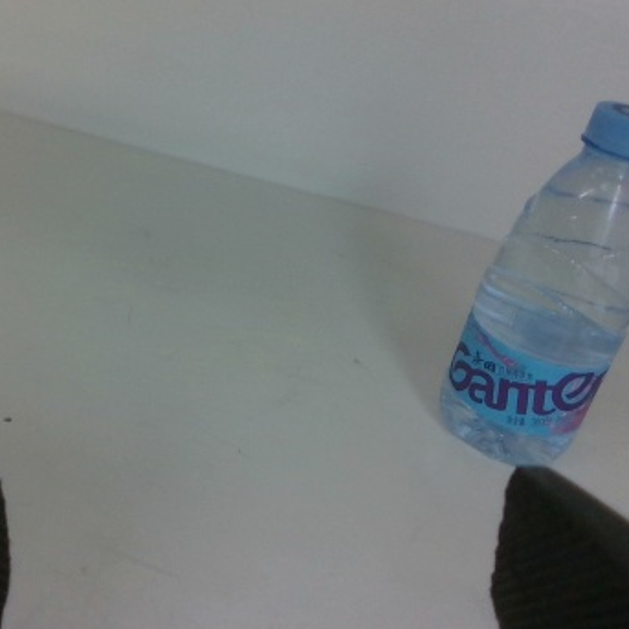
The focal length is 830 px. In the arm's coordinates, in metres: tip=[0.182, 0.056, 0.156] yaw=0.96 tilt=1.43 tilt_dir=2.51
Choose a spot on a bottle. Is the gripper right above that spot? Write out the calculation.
Bottle: at (554, 305)
Spot straight below the gripper: below the picture
Error right in the picture ≈ 0.148 m
Error up in the picture ≈ 0.219 m
Picture right, in the arm's axes = (cos(yaw), sin(yaw)) = (cos(0.96), sin(0.96)) = (0.574, 0.819)
Picture up, in the arm's axes = (-sin(yaw), cos(yaw)) = (-0.819, 0.574)
Move = error right × picture right + error up × picture up = 0.148 × (0.574, 0.819) + 0.219 × (-0.819, 0.574) = (-0.094, 0.247) m
New position = tip + move = (0.182, 0.056) + (-0.094, 0.247) = (0.088, 0.303) m
Length of the move = √((-0.094)² + 0.247²) = 0.264 m
Lined up (within 0.02 m)? 0.264 ≥ 0.02, so no
